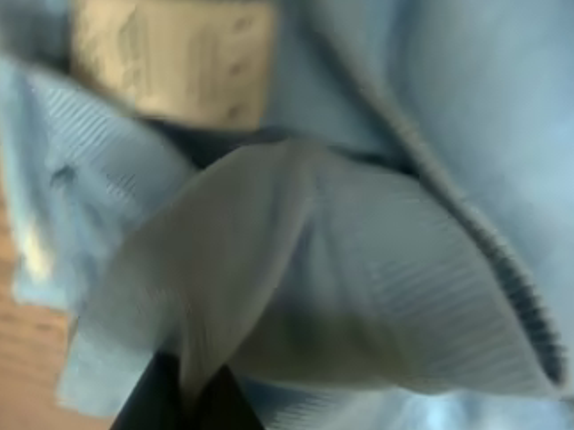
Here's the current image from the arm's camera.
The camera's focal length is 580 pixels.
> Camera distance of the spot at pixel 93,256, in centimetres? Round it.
That's 15 cm.
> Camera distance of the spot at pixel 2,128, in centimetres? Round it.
That's 14 cm.
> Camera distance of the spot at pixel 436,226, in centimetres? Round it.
That's 14 cm.
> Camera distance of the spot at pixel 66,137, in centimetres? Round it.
That's 14 cm.
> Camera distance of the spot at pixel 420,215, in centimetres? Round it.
That's 14 cm.
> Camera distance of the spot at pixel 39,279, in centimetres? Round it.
That's 15 cm.
